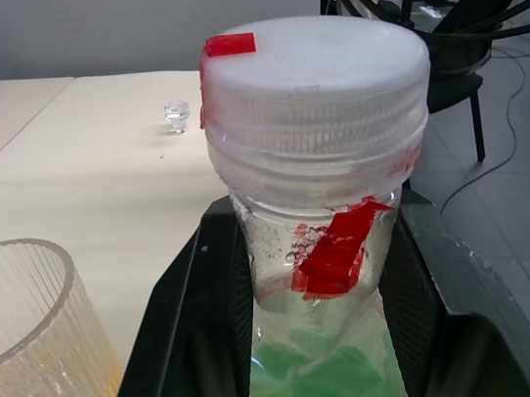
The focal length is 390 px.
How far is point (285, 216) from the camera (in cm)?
6.4
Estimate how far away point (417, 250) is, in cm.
6.2
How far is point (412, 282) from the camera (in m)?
0.062
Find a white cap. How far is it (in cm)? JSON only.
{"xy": [329, 91], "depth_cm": 5.4}
